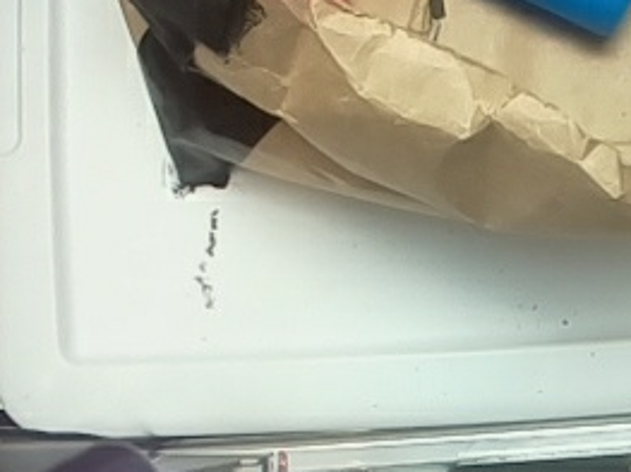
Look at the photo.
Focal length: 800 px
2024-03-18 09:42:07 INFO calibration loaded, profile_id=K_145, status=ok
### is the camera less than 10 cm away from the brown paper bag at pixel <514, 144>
no

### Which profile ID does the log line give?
K_145

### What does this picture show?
Crumpled brown paper with a black patch rests on a white surface with rounded edges and dark marks, with part of a blue object at the top right.

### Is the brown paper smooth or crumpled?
The brown paper is crumpled.

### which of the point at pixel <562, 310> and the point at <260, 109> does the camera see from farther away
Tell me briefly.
The farther one is the point at pixel <562, 310>.

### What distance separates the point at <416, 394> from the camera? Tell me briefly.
The point at <416, 394> sits about 29 cm away.

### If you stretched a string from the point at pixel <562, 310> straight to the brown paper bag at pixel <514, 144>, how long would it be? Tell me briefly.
Around 13 cm, point to point.

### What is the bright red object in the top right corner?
The object in the top right corner is blue, not red.

